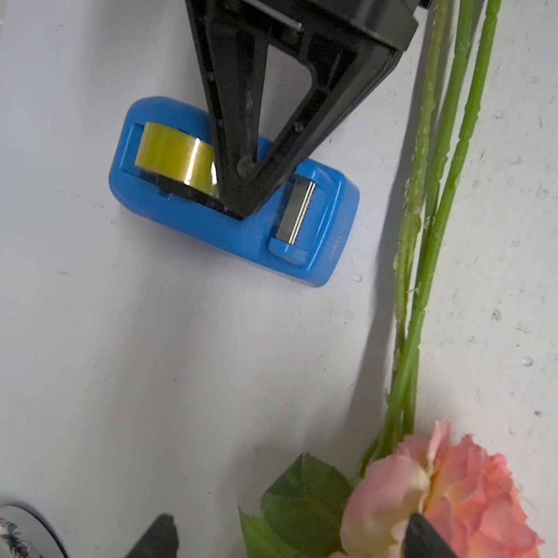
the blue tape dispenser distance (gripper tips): 10.2 centimeters
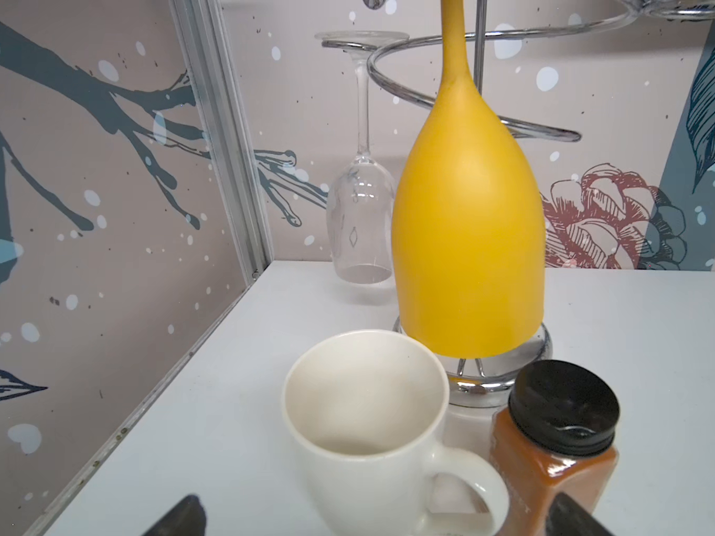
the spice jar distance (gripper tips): 9.3 centimeters
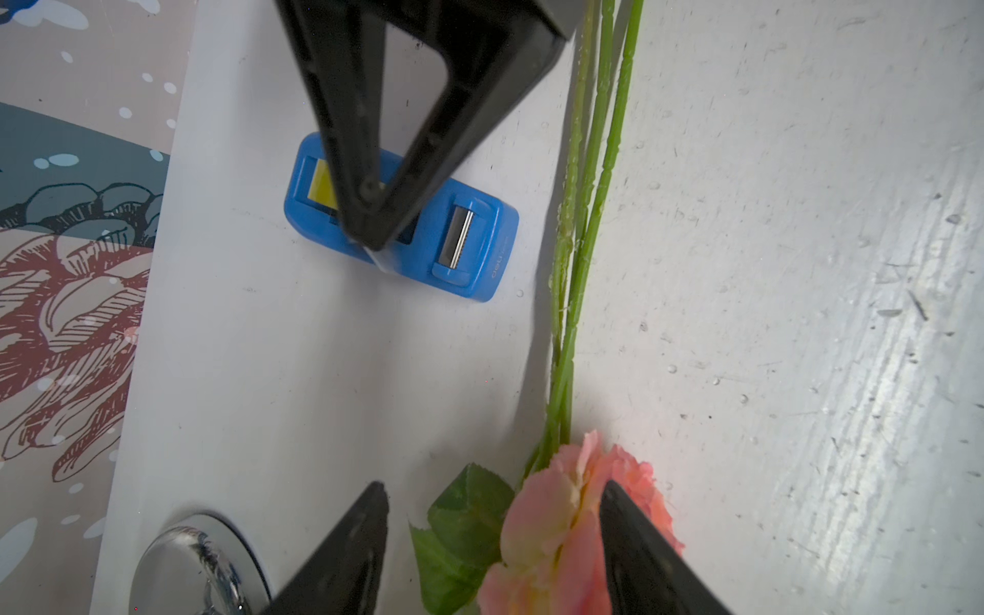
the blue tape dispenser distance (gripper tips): 9.6 centimeters
